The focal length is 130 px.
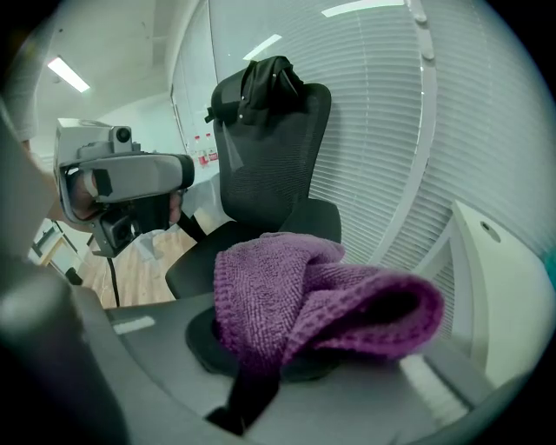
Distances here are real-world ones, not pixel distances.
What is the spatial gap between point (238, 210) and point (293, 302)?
0.602 metres

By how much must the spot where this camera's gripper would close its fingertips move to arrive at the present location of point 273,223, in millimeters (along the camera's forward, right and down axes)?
(452, -2, -25)

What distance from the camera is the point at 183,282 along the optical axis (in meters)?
0.404

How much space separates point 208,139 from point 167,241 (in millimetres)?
1391

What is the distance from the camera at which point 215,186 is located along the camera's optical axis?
2.130ft

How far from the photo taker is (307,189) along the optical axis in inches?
16.64

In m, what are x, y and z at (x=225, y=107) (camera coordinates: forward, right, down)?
(0.409, -0.197, -0.433)

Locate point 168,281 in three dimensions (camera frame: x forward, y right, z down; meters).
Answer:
(0.410, -0.427, 0.258)

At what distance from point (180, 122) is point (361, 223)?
4.230 meters

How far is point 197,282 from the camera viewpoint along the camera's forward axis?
1.347ft

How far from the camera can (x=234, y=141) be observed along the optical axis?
19.93 inches

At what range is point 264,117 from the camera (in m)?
0.370

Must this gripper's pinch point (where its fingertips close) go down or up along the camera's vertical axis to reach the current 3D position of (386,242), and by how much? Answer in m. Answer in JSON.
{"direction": "down", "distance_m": 0.040}

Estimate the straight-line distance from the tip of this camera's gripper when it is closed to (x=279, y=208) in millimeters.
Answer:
409

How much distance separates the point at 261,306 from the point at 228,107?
2.018 feet

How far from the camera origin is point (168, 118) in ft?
7.429

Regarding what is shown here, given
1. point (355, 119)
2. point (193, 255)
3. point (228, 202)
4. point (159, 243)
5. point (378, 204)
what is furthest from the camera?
point (159, 243)

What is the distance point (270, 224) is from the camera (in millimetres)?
572

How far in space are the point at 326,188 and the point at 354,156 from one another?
173 millimetres

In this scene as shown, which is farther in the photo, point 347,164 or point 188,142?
point 188,142

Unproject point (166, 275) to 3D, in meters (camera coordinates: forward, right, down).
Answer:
(0.437, -0.465, 0.248)

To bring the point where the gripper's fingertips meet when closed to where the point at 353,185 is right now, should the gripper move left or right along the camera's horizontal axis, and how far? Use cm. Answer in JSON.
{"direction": "right", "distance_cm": 28.9}

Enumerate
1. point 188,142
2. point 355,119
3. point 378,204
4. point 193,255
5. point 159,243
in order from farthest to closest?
1. point 159,243
2. point 188,142
3. point 193,255
4. point 378,204
5. point 355,119

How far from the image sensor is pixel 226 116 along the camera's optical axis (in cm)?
44.9

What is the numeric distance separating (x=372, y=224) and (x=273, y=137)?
1.585 ft

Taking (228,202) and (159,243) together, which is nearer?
(228,202)

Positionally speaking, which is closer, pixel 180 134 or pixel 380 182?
pixel 380 182
